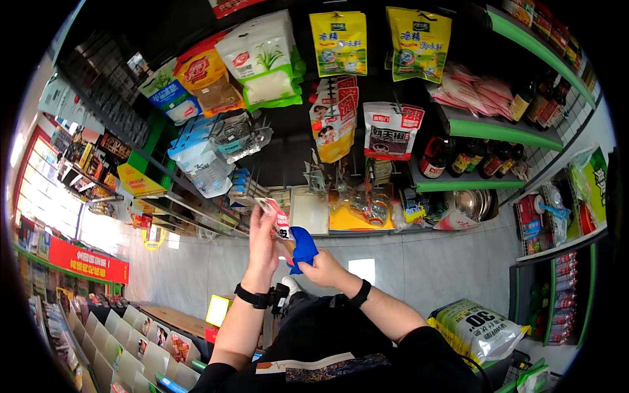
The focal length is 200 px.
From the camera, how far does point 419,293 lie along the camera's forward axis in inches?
43.91

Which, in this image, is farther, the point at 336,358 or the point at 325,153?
the point at 325,153

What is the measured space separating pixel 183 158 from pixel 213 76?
0.348 meters

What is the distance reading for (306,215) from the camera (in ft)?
4.277

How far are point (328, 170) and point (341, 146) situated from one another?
359 mm

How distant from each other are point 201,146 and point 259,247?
447 millimetres

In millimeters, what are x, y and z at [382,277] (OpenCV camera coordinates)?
(468, 556, 1247)

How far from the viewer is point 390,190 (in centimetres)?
122.2

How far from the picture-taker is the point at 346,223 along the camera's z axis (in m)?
1.238

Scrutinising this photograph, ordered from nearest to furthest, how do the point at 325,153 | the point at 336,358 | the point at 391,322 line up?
the point at 336,358, the point at 391,322, the point at 325,153

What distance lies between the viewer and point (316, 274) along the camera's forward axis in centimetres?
37.6

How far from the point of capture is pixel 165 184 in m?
0.603

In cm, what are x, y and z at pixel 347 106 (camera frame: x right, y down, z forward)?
(9.5, -25.8, 53.1)

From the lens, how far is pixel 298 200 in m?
1.353

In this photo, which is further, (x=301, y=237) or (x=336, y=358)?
(x=301, y=237)

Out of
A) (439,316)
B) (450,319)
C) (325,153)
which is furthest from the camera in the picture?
(439,316)

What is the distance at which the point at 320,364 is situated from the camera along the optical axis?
0.210 metres

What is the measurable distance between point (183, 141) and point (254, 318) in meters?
0.603

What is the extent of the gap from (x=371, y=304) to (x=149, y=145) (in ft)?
2.595

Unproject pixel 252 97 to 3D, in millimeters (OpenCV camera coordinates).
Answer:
(-146, -235, 421)

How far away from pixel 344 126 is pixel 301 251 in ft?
1.308

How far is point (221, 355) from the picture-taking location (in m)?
0.257

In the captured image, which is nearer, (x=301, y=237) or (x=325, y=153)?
(x=301, y=237)
